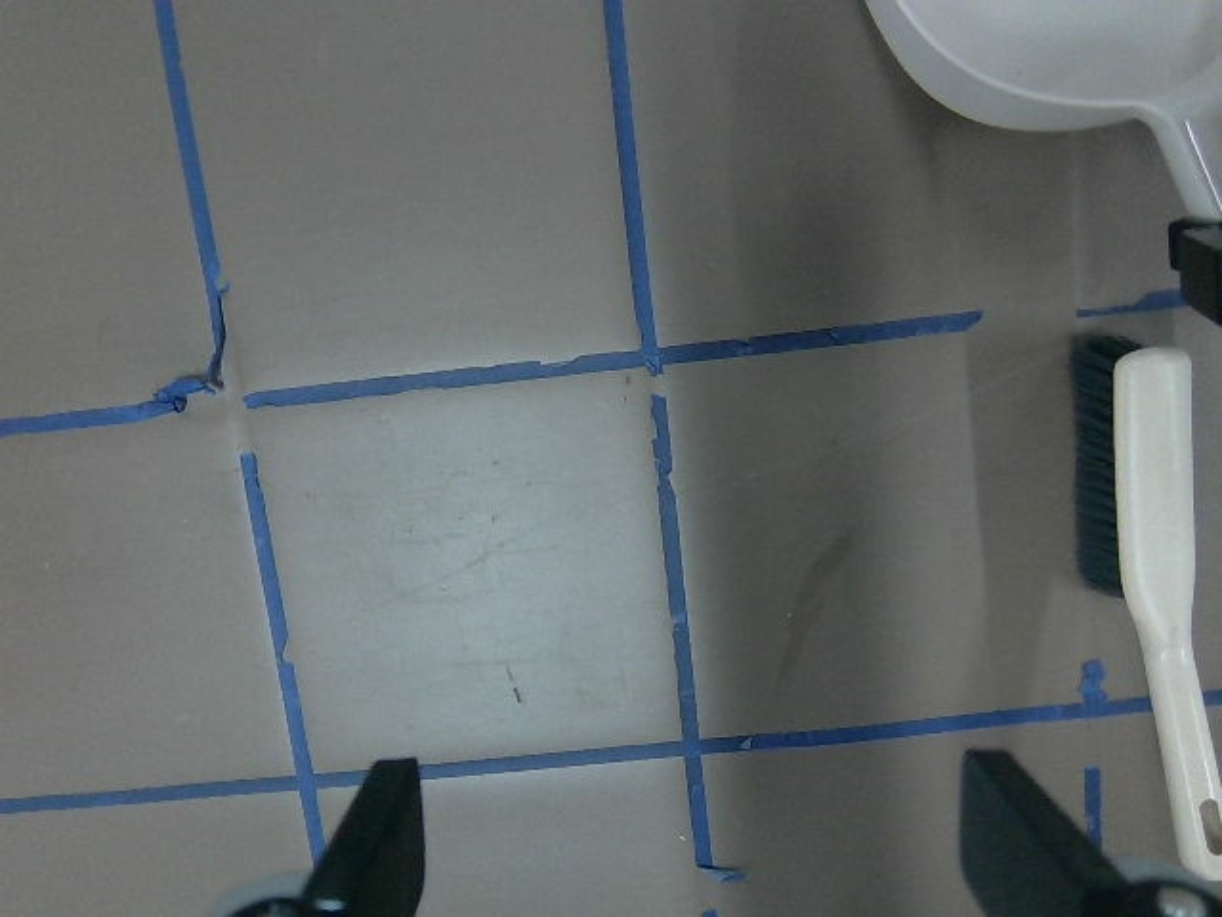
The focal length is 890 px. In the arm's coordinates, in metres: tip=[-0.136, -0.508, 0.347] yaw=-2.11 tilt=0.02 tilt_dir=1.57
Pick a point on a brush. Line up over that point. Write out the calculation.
Brush: pixel (1131, 386)
Going straight down, the gripper lands at: (654, 484)
Gap right in the picture ≈ 0.239 m
Gap up in the picture ≈ 0.053 m
Picture right, in the arm's axes = (cos(yaw), sin(yaw)) = (cos(-2.11), sin(-2.11)) = (-0.513, -0.858)
Picture up, in the arm's axes = (-sin(yaw), cos(yaw)) = (0.858, -0.513)
Move = gap right × picture right + gap up × picture up = 0.239 × (-0.513, -0.858) + 0.053 × (0.858, -0.513) = (-0.077, -0.232) m
Target = tip + move = (-0.136, -0.508) + (-0.077, -0.232) = (-0.213, -0.740) m
Distance to move = √((-0.077)² + (-0.232)²) = 0.244 m
Lined up already (within 0.02 m)? 0.244 ≥ 0.02, so no
